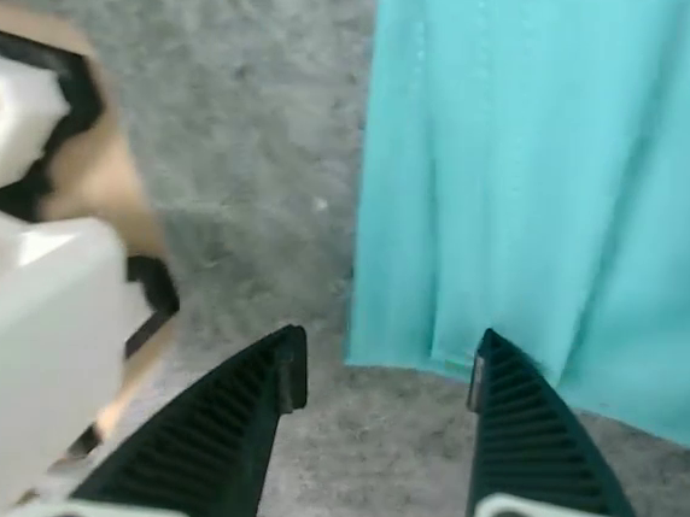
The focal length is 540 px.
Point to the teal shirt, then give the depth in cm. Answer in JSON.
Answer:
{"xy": [536, 169], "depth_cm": 11.5}

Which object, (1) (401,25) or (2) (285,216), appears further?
(2) (285,216)

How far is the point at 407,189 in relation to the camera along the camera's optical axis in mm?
122

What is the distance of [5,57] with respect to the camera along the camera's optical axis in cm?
12.5

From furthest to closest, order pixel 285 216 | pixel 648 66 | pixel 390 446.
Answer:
1. pixel 390 446
2. pixel 285 216
3. pixel 648 66

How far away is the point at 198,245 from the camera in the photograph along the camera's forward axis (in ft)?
0.455

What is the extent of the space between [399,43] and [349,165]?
1.09 inches

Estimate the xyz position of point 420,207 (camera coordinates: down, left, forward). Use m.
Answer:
(-0.012, -0.017, 0.124)

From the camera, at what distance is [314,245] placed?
13.2 cm

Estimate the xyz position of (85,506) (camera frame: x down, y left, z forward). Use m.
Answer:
(0.033, 0.035, 0.073)

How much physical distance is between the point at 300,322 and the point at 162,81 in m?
0.067

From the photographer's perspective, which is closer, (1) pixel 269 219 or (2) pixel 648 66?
(2) pixel 648 66

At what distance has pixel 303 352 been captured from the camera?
0.124m

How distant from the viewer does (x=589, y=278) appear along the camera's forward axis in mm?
123

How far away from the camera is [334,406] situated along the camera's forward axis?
0.151 m

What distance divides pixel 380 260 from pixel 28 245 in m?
0.077

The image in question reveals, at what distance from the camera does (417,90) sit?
0.114 meters

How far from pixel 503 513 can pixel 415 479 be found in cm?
8.8
